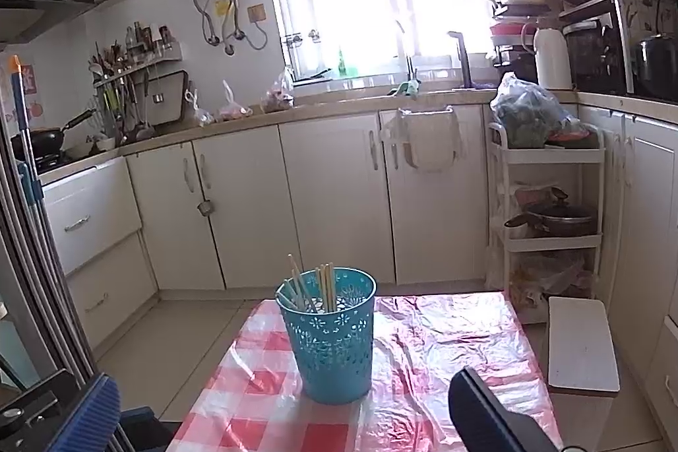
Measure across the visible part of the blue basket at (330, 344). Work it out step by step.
True span ≈ 10.7 cm
Edges: (292, 350), (372, 326)
Span in the image = √((372 - 292)² + (350 - 326)²) = 84 px
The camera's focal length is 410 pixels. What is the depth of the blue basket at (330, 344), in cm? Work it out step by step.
Distance = focal length × true span / span in the image = 410 × 10.7 / 84 = 52.2 cm
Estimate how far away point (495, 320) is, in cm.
63.1
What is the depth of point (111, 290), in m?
1.586
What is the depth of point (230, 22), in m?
1.769
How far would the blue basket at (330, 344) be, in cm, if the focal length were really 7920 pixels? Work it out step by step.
Distance = focal length × true span / span in the image = 7920 × 10.7 / 84 = 1008.9 cm
